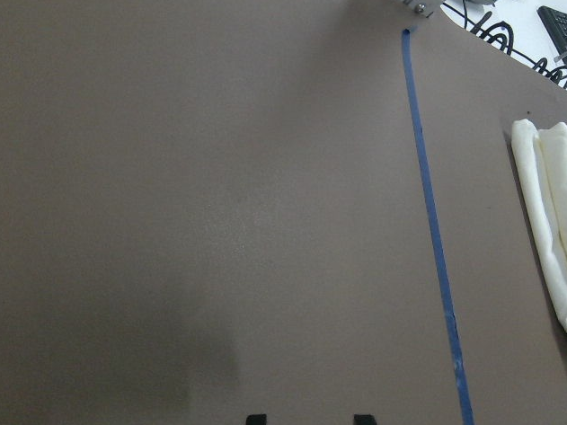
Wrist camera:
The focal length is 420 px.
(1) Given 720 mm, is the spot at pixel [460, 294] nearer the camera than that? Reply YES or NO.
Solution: YES
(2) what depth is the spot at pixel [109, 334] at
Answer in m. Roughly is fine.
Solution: about 0.17 m
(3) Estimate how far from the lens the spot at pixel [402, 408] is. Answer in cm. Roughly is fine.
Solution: about 23 cm
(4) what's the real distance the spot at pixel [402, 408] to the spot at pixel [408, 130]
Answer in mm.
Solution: about 202 mm
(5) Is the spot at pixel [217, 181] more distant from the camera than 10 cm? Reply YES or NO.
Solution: YES
